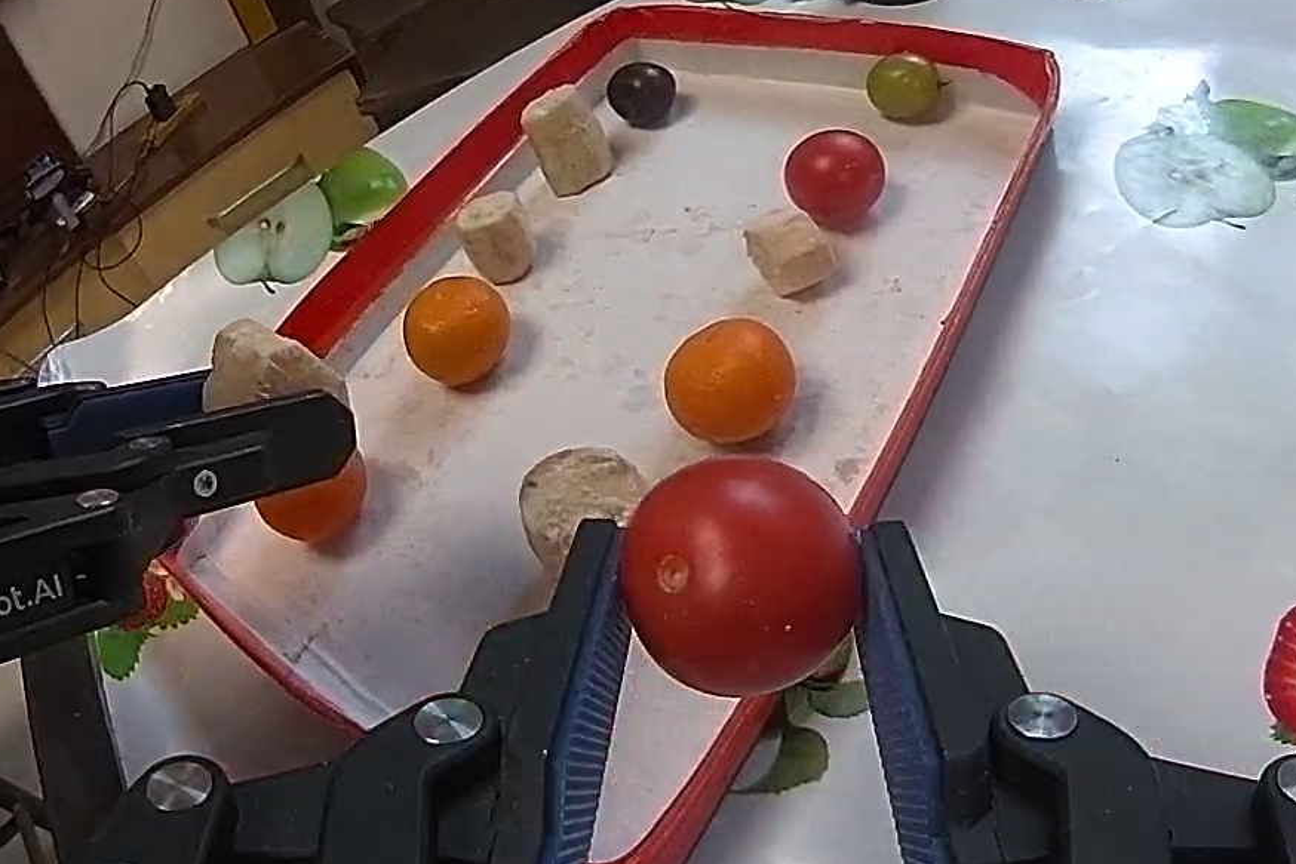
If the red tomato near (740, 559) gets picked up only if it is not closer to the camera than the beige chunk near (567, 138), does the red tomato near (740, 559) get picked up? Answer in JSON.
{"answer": "no"}
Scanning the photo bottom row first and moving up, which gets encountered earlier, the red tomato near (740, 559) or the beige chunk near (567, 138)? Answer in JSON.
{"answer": "the red tomato"}
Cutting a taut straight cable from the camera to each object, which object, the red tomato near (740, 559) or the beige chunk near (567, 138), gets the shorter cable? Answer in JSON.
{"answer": "the red tomato"}
